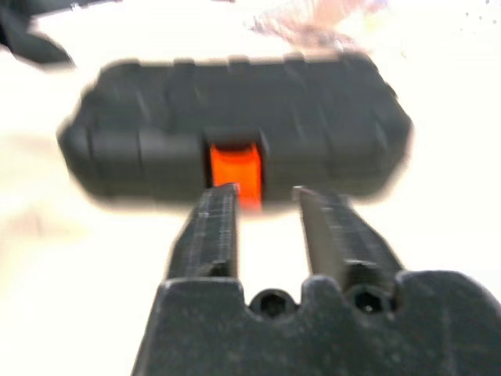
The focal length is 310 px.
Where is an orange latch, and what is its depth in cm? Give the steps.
Location: (239, 166)
Edge pixels: (212, 178), (261, 176)
Apparent span = √((261 − 212)² + (178 − 176)²) = 49 px
Real span ≈ 3.1 cm
Distance from the camera = focal length × real span / apparent span = 310 × 3.1 / 49 = 19.6 cm
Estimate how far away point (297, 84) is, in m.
0.23
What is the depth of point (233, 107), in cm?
21.4
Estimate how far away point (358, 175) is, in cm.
20.6
